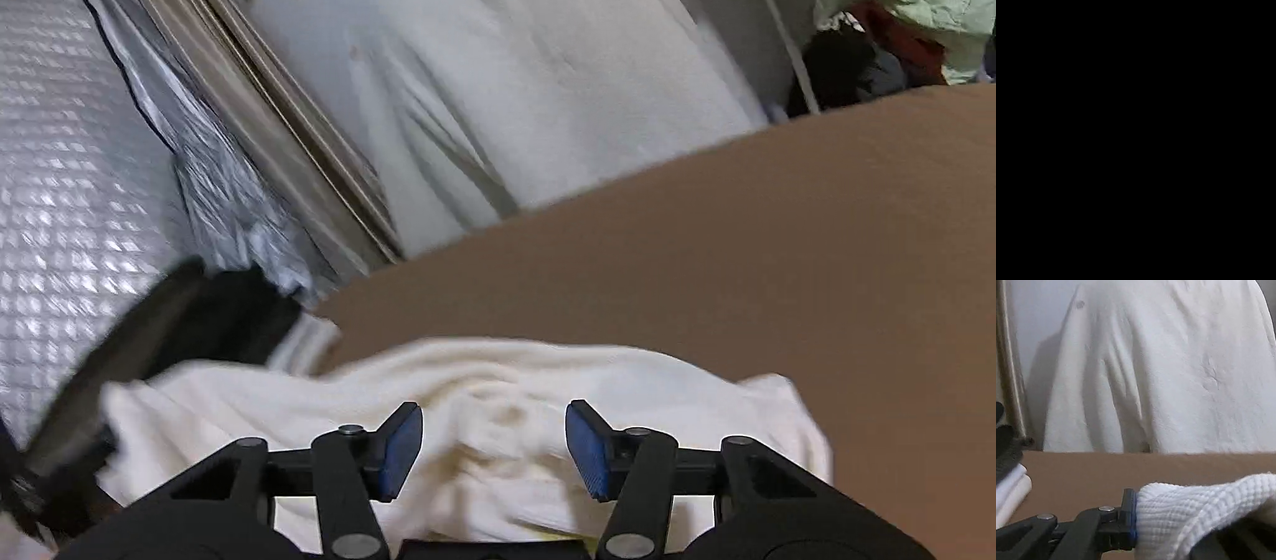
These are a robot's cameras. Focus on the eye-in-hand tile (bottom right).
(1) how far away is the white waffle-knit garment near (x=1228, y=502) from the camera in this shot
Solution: 8.5 cm
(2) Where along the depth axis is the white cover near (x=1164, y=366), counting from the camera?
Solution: 86.5 cm
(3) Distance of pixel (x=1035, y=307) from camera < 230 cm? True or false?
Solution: true
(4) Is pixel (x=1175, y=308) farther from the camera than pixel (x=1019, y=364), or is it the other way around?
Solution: pixel (x=1019, y=364)
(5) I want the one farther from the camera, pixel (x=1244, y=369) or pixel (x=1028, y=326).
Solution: pixel (x=1028, y=326)
